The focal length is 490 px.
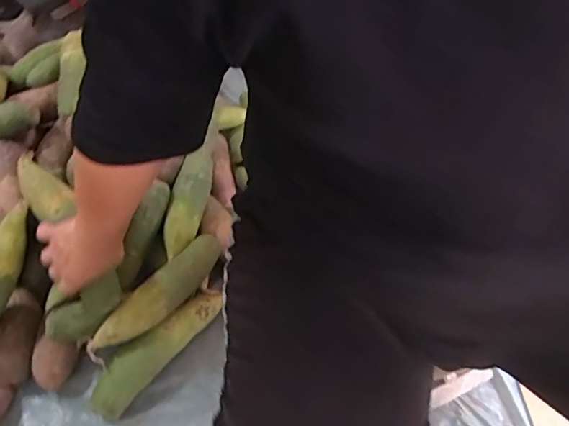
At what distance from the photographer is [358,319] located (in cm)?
32.9

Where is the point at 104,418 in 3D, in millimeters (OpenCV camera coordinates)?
(-237, 270, 638)

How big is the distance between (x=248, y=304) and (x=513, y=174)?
209 mm

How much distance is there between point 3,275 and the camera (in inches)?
24.84

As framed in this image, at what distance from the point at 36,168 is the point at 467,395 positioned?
67.2 cm

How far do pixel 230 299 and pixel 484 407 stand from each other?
46.2cm

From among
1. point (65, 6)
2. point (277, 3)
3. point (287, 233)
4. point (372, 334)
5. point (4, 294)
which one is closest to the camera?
point (277, 3)

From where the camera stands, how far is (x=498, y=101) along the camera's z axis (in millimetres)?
245

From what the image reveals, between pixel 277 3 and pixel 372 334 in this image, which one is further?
pixel 372 334

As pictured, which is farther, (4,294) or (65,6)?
(65,6)

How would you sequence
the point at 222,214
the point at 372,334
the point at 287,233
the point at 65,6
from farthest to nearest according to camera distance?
the point at 65,6
the point at 222,214
the point at 287,233
the point at 372,334

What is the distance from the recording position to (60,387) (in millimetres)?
670

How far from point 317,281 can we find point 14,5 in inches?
52.16

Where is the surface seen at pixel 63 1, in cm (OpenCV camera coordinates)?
(-60.8, -58.4, 133.7)

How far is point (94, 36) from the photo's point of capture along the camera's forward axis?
0.311 metres

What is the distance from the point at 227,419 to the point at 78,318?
1.417ft

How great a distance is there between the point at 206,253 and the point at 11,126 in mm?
360

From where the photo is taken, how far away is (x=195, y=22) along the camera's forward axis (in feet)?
0.735

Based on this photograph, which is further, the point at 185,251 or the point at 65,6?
the point at 65,6

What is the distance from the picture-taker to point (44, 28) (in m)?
1.263

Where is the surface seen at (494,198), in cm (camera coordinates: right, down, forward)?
(11.8, -0.8, 27.2)

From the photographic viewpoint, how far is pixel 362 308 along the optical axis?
13.13 inches

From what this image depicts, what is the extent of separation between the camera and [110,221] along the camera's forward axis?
0.474m
